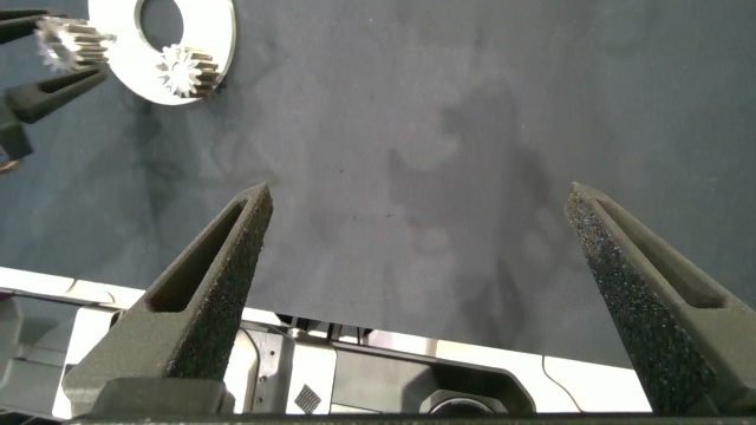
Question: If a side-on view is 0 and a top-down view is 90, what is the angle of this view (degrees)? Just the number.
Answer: 69

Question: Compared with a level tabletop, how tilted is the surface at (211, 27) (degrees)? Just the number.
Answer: 1

